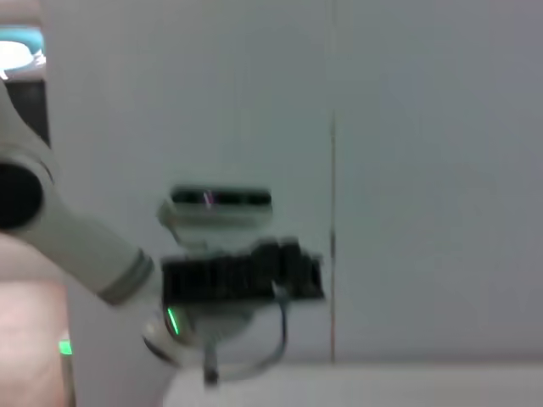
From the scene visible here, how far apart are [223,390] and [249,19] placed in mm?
518

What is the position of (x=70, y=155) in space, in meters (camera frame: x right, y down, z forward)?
(-0.299, -0.071, 0.751)

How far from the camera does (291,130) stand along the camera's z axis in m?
0.739

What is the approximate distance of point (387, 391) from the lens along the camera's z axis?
0.713 meters

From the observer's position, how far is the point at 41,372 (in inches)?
104.30

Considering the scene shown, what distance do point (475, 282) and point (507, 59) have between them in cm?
31.9

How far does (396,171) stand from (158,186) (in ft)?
1.144

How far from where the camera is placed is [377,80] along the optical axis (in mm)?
723

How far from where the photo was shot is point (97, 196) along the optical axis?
0.760 meters

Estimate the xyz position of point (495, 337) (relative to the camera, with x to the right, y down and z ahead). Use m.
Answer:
(0.324, 0.197, 0.772)

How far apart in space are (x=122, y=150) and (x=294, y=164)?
0.251 meters

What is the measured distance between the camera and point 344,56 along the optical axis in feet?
2.360

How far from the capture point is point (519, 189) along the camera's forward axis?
0.732m

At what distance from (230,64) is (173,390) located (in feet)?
1.529

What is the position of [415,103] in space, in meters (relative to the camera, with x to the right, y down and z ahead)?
(0.194, -0.143, 0.726)

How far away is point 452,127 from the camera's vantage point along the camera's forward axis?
28.69 inches

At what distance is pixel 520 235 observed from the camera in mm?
741

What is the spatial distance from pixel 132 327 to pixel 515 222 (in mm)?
587
